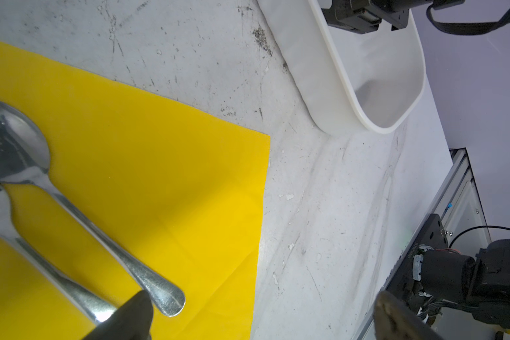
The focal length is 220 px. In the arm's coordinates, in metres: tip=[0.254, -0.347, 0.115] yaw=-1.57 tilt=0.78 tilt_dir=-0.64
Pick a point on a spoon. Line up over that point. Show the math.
Spoon: at (91, 224)
Where the gripper would land: (200, 263)
Gap right in the image ≈ -0.071 m
Gap up in the image ≈ 0.030 m
Image right, in the arm's axes = (cos(yaw), sin(yaw)) = (cos(-1.57), sin(-1.57)) = (0.001, -1.000)
Image up, in the arm's axes = (-sin(yaw), cos(yaw)) = (1.000, 0.001)
Move = gap right × image right + gap up × image up = -0.071 × (0.001, -1.000) + 0.030 × (1.000, 0.001) = (0.030, 0.071) m
Goal = tip + move = (0.254, -0.347) + (0.030, 0.071) = (0.284, -0.276) m
Distance to move = √(0.030² + 0.071²) = 0.077 m
Lined up to begin with (within 0.02 m)? 0.077 ≥ 0.02, so no
